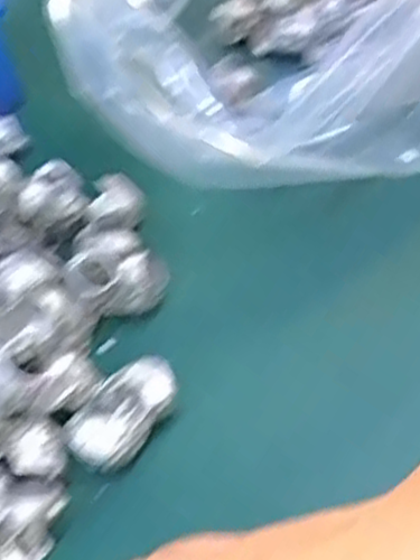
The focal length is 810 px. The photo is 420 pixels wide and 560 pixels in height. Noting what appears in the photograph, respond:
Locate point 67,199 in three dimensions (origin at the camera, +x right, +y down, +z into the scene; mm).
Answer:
(-72, -41, 419)

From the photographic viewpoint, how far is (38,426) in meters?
0.350

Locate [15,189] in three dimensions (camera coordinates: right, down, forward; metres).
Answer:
(-0.091, -0.043, 0.391)

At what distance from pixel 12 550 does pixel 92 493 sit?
1.60 inches

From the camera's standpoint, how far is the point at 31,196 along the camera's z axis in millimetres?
395

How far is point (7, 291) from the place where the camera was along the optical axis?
36.3cm

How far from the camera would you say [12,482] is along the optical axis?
33.2 cm

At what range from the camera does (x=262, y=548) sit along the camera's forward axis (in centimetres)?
26.2

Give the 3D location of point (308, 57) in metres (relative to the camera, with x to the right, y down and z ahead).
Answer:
(0.059, -0.132, 0.475)

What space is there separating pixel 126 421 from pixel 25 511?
0.052m

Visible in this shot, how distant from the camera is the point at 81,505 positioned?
0.340 m

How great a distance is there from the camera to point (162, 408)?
0.345m

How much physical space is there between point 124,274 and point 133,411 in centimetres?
6.8

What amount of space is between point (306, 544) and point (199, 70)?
0.261m

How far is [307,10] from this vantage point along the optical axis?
1.572ft

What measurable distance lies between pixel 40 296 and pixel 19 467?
2.88 inches

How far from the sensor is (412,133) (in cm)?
42.4
